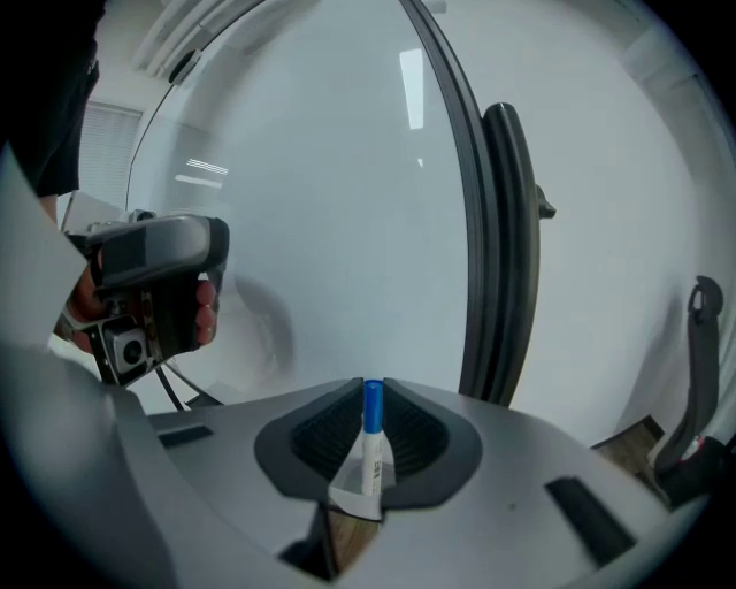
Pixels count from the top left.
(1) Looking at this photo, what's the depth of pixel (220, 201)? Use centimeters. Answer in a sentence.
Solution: The camera is separated from pixel (220, 201) by 13.9 centimeters.
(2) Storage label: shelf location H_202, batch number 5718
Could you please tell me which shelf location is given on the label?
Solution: The shelf location given is H_202.
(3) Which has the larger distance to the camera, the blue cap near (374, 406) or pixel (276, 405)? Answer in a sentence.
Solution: Comparing pixel (276, 405) and the blue cap near (374, 406), the more distant object is the blue cap near (374, 406).
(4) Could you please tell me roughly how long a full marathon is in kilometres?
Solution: About 42.2 kilometres
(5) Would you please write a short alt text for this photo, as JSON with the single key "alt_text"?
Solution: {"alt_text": "Fisheye view from a gripper-mounted camera in a brightly lit room"}
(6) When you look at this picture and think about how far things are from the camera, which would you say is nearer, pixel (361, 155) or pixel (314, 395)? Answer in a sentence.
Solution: In the depth comparison of pixel (361, 155) and pixel (314, 395), the closer one is pixel (314, 395).
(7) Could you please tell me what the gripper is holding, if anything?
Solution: A marker with a blue cap
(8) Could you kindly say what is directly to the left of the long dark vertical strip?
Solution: A glossy, reflective white panel
